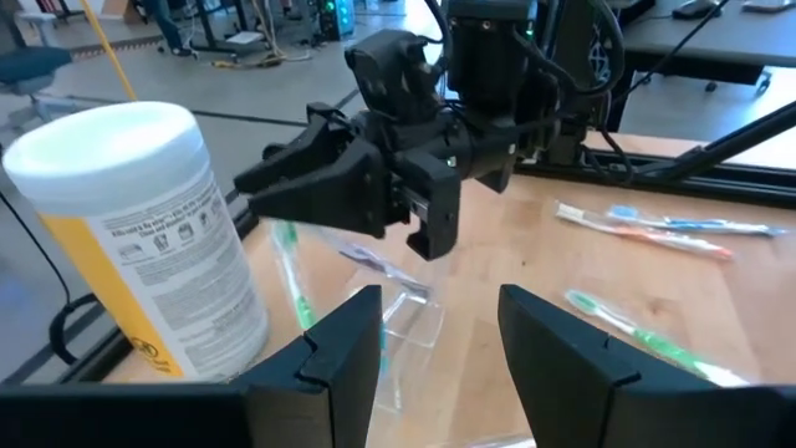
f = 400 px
fingertips to the container at column 398, row 305, forward component along the gripper's pointing direction only? Use cm. Answer in JSON.

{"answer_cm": 25.9}

